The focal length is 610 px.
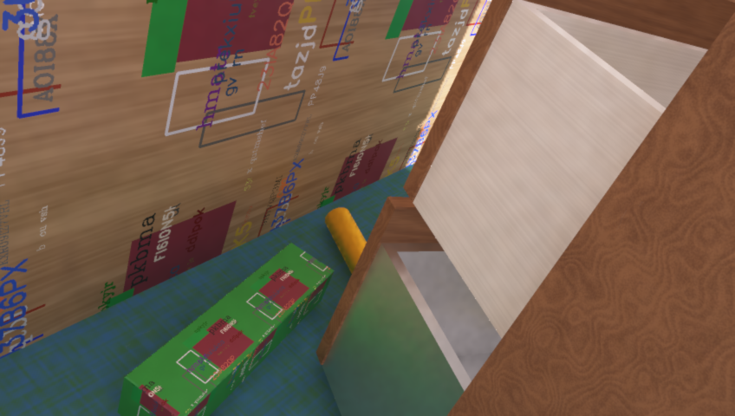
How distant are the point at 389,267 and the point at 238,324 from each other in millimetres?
123

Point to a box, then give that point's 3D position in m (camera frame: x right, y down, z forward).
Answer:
[227, 340], at (-0.095, 0.090, 0.414)

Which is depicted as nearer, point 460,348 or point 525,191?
point 525,191

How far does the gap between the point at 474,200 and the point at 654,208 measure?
0.379 ft

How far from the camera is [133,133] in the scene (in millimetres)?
361

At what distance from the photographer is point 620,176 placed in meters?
0.217

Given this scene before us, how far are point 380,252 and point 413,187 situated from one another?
56mm

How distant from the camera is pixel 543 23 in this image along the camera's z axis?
0.274 m

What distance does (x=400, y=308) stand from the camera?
1.212ft

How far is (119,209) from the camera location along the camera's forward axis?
0.392m

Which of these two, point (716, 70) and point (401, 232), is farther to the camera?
point (401, 232)

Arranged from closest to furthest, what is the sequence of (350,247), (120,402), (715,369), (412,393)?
1. (715,369)
2. (412,393)
3. (120,402)
4. (350,247)

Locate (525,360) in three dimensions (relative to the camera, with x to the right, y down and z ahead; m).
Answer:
(0.066, 0.064, 0.254)

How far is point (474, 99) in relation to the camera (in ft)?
1.032

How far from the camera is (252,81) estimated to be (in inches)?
16.56

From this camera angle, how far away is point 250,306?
44.5 cm

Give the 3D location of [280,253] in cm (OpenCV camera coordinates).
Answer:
(-7.2, 3.8, 50.1)

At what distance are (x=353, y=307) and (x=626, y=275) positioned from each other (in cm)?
23.5
